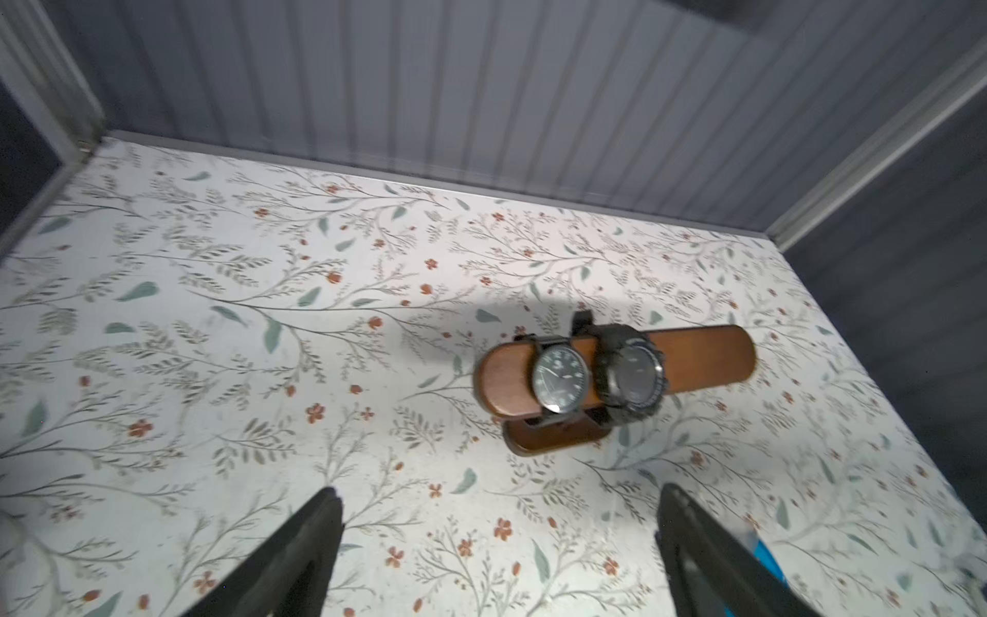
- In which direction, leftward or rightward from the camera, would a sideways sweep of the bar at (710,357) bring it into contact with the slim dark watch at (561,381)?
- Leftward
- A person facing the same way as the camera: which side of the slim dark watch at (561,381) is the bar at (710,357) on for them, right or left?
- Right
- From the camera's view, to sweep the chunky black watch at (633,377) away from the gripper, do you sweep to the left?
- No
